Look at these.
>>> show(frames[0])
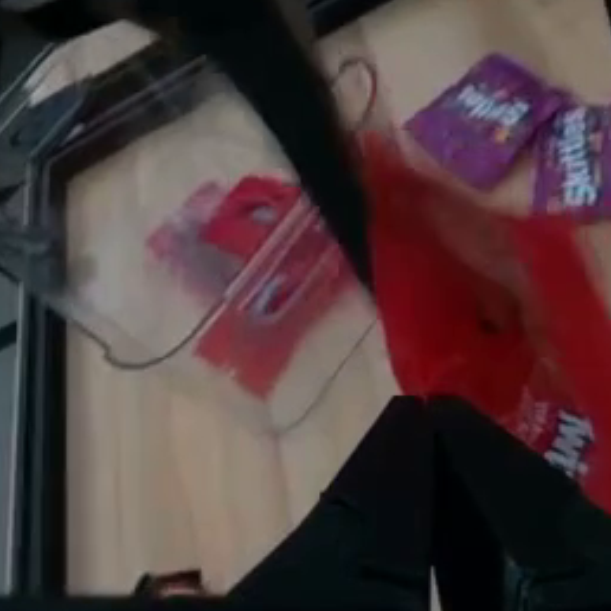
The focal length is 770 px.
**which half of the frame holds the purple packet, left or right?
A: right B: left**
A

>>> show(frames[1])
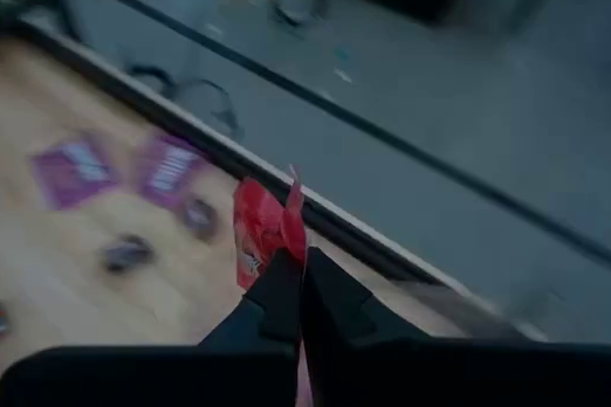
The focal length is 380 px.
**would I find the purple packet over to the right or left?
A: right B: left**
B

